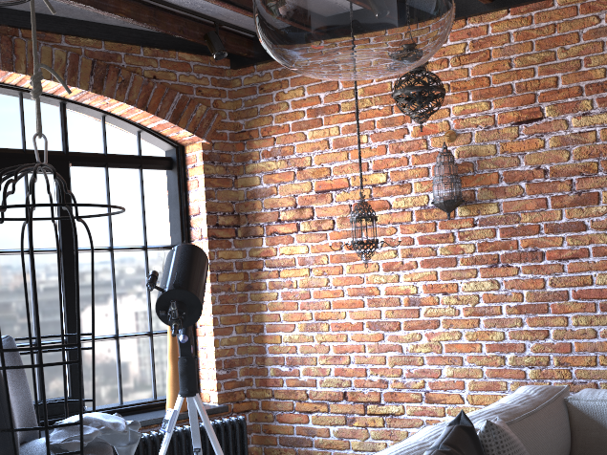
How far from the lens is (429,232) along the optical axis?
4582 millimetres

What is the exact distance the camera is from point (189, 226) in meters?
5.36

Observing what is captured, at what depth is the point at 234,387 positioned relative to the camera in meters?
5.21

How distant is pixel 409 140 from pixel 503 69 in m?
0.64

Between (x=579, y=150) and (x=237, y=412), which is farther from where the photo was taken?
(x=237, y=412)

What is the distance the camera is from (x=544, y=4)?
423cm

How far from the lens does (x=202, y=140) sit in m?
5.21

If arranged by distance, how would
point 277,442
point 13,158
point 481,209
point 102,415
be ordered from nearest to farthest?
1. point 102,415
2. point 481,209
3. point 13,158
4. point 277,442

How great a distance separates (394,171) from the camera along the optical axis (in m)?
4.71

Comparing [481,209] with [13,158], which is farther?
[13,158]

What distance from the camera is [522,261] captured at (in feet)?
14.0

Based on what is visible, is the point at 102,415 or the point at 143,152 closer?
the point at 102,415

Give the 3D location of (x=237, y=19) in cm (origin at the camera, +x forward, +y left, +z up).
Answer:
(489, 36, 116)

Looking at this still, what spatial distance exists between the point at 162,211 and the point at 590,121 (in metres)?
39.4

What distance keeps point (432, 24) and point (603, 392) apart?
338cm

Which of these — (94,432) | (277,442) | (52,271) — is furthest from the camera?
(52,271)

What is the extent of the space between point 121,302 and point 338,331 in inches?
1500

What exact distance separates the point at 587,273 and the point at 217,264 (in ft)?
7.32

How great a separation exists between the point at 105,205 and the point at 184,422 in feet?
7.47

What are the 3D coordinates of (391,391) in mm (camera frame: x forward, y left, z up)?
(4701, -493, -921)

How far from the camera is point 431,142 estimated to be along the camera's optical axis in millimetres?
4585

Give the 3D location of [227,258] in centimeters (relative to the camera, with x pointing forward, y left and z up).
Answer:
(526, 47, -19)

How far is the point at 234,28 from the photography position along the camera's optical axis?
5005mm
